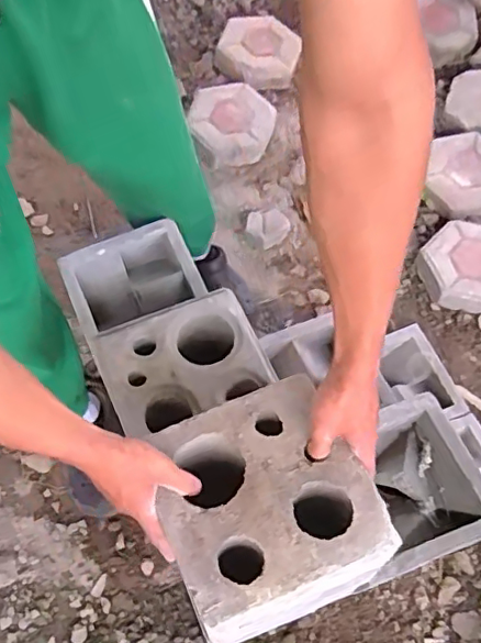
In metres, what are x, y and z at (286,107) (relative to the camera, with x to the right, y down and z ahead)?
(0.101, -0.509, 1.577)

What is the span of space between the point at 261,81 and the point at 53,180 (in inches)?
21.68

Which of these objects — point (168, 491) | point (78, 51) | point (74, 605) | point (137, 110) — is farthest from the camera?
point (74, 605)

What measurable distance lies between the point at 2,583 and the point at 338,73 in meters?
0.997

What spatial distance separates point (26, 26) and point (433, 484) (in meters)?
0.697

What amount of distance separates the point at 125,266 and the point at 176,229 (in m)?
0.097

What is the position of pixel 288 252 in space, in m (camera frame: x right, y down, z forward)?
(0.099, -0.146, 1.405)

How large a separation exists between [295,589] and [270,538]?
0.166 feet

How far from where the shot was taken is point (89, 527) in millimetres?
1108

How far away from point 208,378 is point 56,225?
0.850m

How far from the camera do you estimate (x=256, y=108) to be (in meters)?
1.504

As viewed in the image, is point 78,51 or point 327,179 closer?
point 327,179

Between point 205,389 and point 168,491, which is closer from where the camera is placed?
point 168,491

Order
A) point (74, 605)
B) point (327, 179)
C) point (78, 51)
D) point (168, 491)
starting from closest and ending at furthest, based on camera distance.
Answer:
point (327, 179), point (168, 491), point (78, 51), point (74, 605)

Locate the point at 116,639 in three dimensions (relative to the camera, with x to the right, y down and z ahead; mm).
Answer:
(-215, 554, 987)

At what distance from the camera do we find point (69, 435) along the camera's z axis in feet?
1.568

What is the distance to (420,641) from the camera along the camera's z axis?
102.4cm

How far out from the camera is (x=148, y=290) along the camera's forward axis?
3.111ft

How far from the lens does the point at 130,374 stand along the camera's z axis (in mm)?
756

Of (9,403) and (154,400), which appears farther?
(154,400)

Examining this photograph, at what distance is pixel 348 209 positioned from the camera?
42.9cm

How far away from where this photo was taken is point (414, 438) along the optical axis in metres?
0.855

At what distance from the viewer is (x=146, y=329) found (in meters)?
0.788
